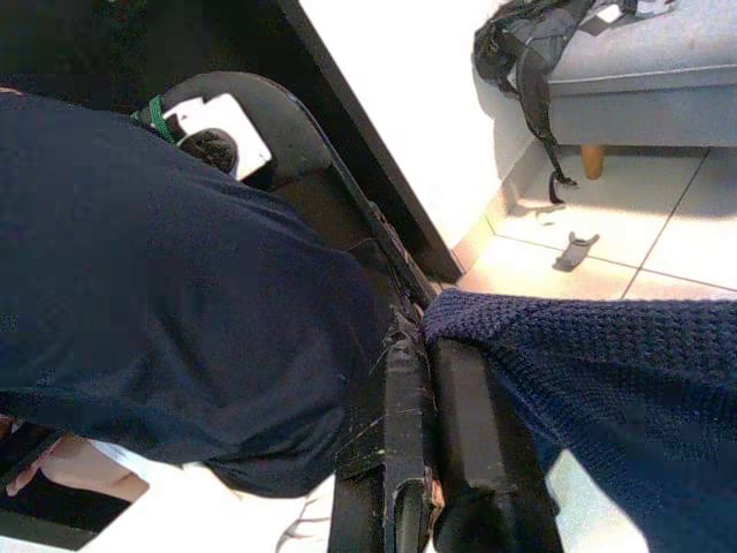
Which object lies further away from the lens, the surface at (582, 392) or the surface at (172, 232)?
the surface at (172, 232)
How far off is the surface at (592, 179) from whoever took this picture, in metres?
1.010 m
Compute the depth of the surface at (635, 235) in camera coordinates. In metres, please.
0.893 m
